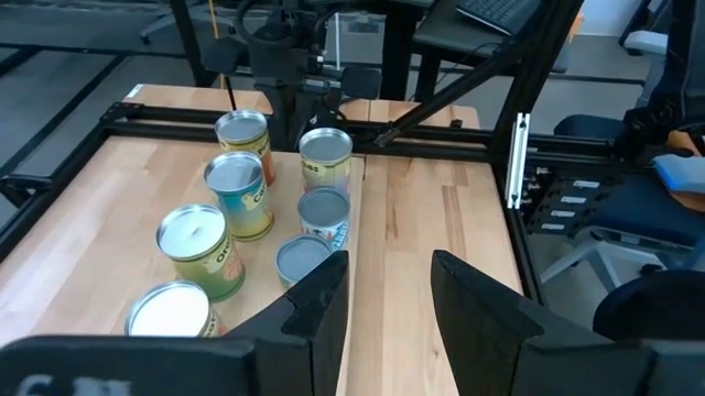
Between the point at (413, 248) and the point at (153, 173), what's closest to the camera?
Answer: The point at (413, 248) is nearer.
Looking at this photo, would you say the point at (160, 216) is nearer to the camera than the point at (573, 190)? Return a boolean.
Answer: true
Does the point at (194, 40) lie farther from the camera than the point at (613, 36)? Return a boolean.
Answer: false
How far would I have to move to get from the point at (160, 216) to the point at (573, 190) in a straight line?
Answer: Straight line: 722 mm.
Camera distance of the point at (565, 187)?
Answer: Depth: 662 mm.
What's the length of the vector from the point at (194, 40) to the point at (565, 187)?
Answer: Roughly 2085 mm.
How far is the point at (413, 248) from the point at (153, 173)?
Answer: Roughly 452 mm.
